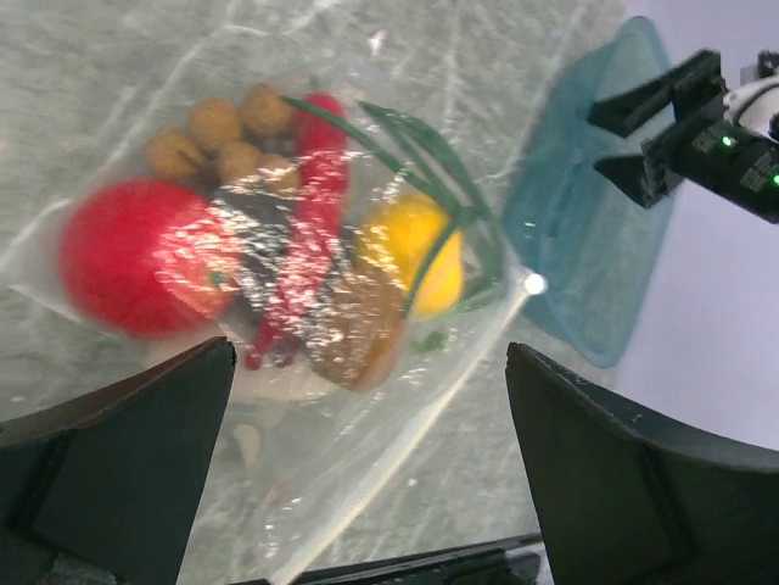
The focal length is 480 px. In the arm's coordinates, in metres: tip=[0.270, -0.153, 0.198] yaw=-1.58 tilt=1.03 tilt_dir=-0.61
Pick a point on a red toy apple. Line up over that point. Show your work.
Red toy apple: pixel (150, 256)
Spot straight below the gripper: (224, 315)
Offset right in the image: about -0.029 m
Offset up in the image: about 0.028 m
Image right, in the arm's axes = (cos(yaw), sin(yaw)) = (cos(-1.58), sin(-1.58)) = (-0.009, -1.000)
Image up, in the arm's axes = (-sin(yaw), cos(yaw)) = (1.000, -0.009)
Move = offset right * image right + offset up * image up = -0.029 * (-0.009, -1.000) + 0.028 * (1.000, -0.009) = (0.028, 0.029) m
New position = tip + move = (0.270, -0.153) + (0.028, 0.029) = (0.298, -0.124) m
Length of the move = sqrt(0.028^2 + 0.029^2) = 0.040 m
Lined up before the move (within 0.02 m)? 0.040 >= 0.02, so no
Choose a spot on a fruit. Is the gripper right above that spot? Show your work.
Fruit: pixel (396, 237)
Spot straight below the gripper: (224, 315)
Offset right in the image: about 0.092 m
Offset up in the image: about 0.039 m
Image right, in the arm's axes = (cos(yaw), sin(yaw)) = (cos(-1.58), sin(-1.58)) = (-0.009, -1.000)
Image up, in the arm's axes = (-sin(yaw), cos(yaw)) = (1.000, -0.009)
Move = offset right * image right + offset up * image up = 0.092 * (-0.009, -1.000) + 0.039 * (1.000, -0.009) = (0.038, -0.092) m
New position = tip + move = (0.270, -0.153) + (0.038, -0.092) = (0.308, -0.245) m
Length of the move = sqrt(0.038^2 + (-0.092)^2) = 0.100 m
Lined up (within 0.02 m)? 0.100 >= 0.02, so no
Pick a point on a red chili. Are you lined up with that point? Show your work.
Red chili: pixel (314, 226)
Spot straight below the gripper: (224, 315)
Offset right in the image: about 0.044 m
Offset up in the image: about 0.043 m
Image right, in the arm's axes = (cos(yaw), sin(yaw)) = (cos(-1.58), sin(-1.58)) = (-0.009, -1.000)
Image up, in the arm's axes = (-sin(yaw), cos(yaw)) = (1.000, -0.009)
Move = offset right * image right + offset up * image up = 0.044 * (-0.009, -1.000) + 0.043 * (1.000, -0.009) = (0.043, -0.044) m
New position = tip + move = (0.270, -0.153) + (0.043, -0.044) = (0.313, -0.197) m
Length of the move = sqrt(0.043^2 + (-0.044)^2) = 0.062 m
Lined up (within 0.02 m)? 0.062 >= 0.02, so no
